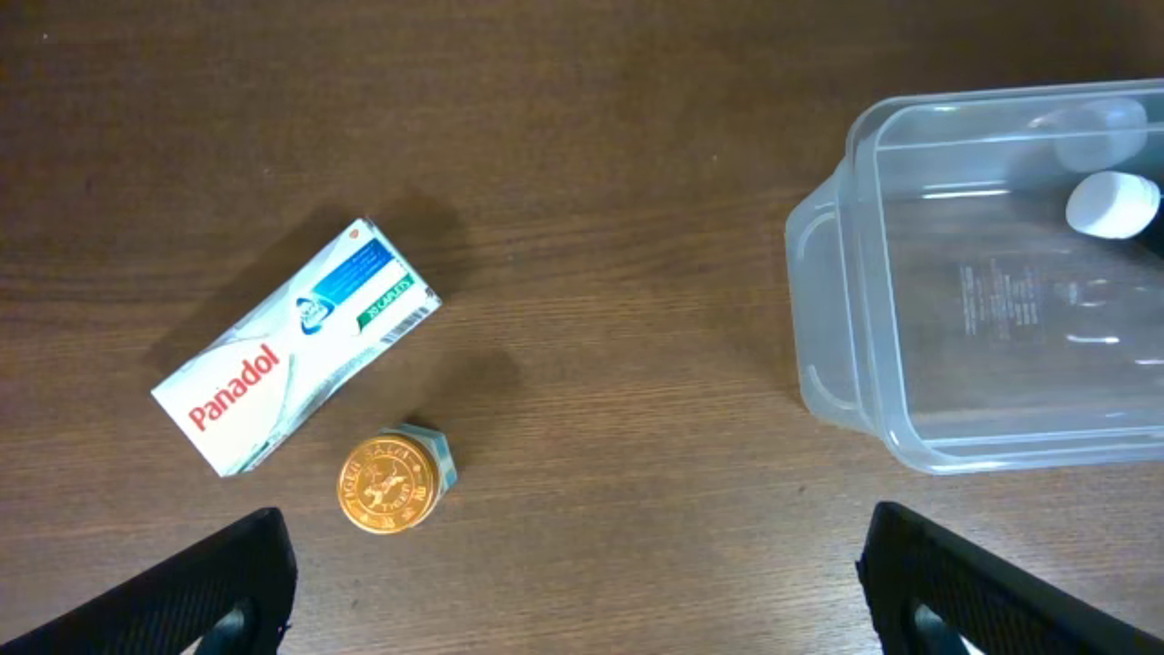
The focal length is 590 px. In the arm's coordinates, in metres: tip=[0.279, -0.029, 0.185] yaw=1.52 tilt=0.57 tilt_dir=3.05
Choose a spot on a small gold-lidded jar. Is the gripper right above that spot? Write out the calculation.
Small gold-lidded jar: pixel (397, 475)
Where the gripper would land: (570, 441)
Offset right in the picture ≈ -0.069 m
Offset up in the picture ≈ -0.010 m
Picture right, in the arm's axes = (cos(yaw), sin(yaw)) = (cos(1.52), sin(1.52)) = (0.051, 0.999)
Picture up, in the arm's axes = (-sin(yaw), cos(yaw)) = (-0.999, 0.051)
Move = offset right * picture right + offset up * picture up = -0.069 * (0.051, 0.999) + (-0.010) * (-0.999, 0.051) = (0.006, -0.069) m
Goal = tip + move = (0.279, -0.029) + (0.006, -0.069) = (0.285, -0.098) m
Distance to move = sqrt(0.006^2 + (-0.069)^2) = 0.069 m
Lined up (within 0.02 m)? 0.069 >= 0.02, so no
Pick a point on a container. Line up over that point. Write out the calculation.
Container: pixel (979, 315)
Where the gripper would land: (570, 441)
Offset right in the picture ≈ 0.211 m
Offset up in the picture ≈ 0.067 m
Picture right, in the arm's axes = (cos(yaw), sin(yaw)) = (cos(1.52), sin(1.52)) = (0.051, 0.999)
Picture up, in the arm's axes = (-sin(yaw), cos(yaw)) = (-0.999, 0.051)
Move = offset right * picture right + offset up * picture up = 0.211 * (0.051, 0.999) + 0.067 * (-0.999, 0.051) = (-0.056, 0.214) m
Goal = tip + move = (0.279, -0.029) + (-0.056, 0.214) = (0.223, 0.185) m
Distance to move = sqrt((-0.056)^2 + 0.214^2) = 0.221 m
Already lined up (within 0.02 m)? 0.221 >= 0.02, so no
